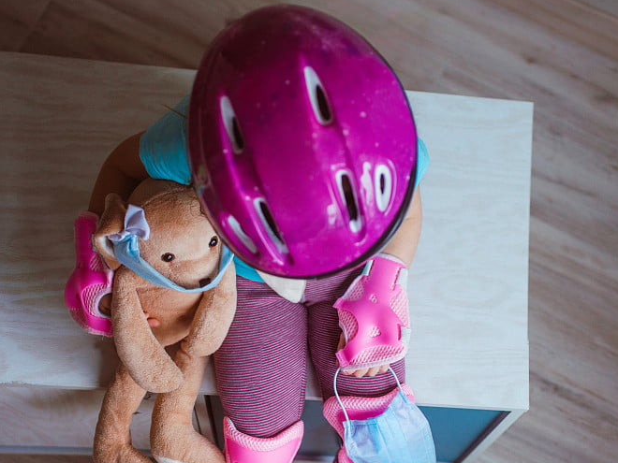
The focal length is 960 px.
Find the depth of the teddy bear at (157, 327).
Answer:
Around 106.4 cm
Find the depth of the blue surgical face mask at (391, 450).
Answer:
Around 109.6 cm
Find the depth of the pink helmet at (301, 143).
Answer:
Around 85.0 cm
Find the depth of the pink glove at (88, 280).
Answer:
Around 100.5 cm
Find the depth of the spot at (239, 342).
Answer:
Around 109.2 cm
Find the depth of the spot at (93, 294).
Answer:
Around 100.8 cm
